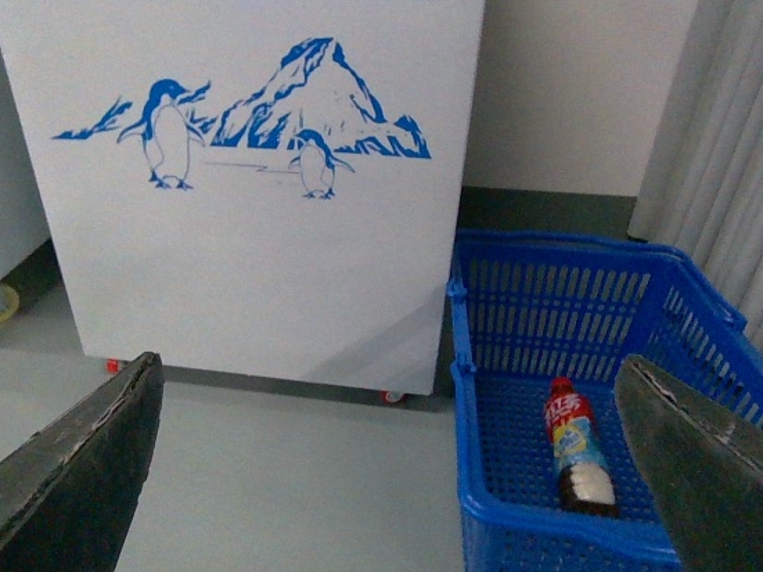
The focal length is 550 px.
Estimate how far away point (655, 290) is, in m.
0.76
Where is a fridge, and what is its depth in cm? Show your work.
Location: (236, 147)
Opposite edges: (29, 153), (463, 153)
Apparent size = 463 - 29 = 434 px
True size ~ 52.2 cm
Depth = focal length * true size / apparent size = 550 * 52.2 / 434 = 66.2 cm
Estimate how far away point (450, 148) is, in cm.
60.6
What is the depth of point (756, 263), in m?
0.76
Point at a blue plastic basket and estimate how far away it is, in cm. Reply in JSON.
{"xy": [506, 526], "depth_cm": 45.6}
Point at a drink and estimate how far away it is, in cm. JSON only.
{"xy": [578, 449], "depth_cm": 67.0}
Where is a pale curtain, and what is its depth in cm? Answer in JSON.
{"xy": [713, 93], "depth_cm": 90.2}
